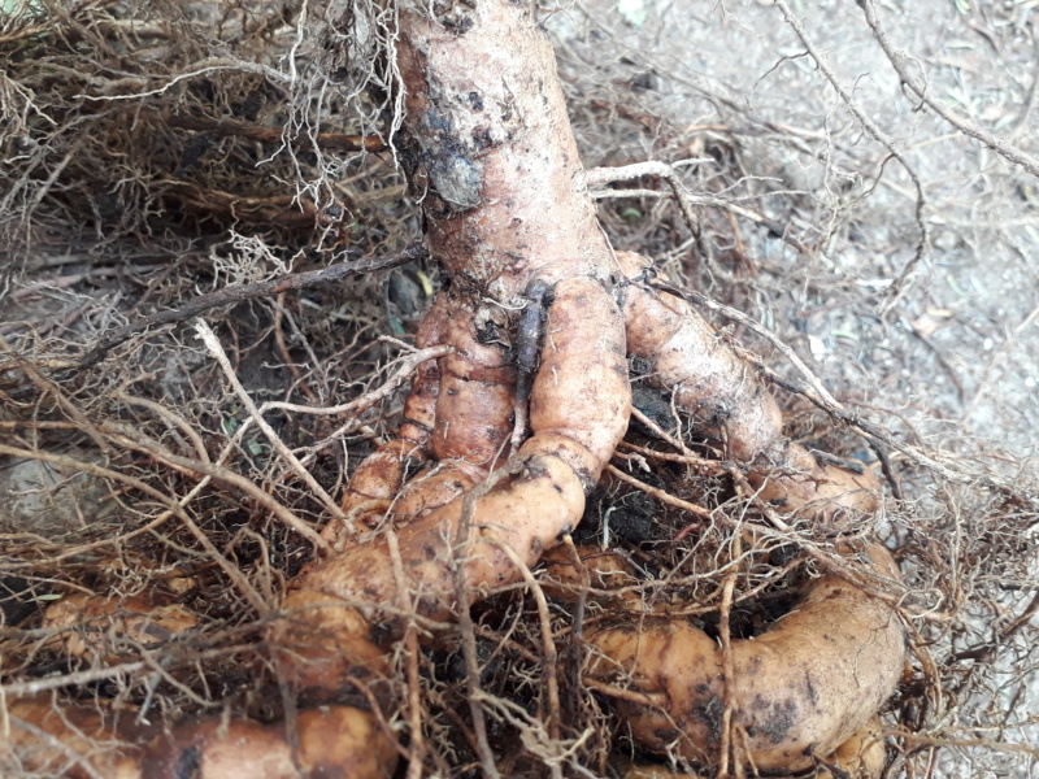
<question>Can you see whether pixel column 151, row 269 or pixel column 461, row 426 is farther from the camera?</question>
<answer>Pixel column 151, row 269, I'd say.</answer>
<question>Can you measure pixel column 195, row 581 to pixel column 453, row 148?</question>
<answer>About 0.167 m.</answer>
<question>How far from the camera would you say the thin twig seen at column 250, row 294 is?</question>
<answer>0.381 m.</answer>
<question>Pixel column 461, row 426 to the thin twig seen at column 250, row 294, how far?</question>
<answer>Somewhere around 0.088 m.</answer>
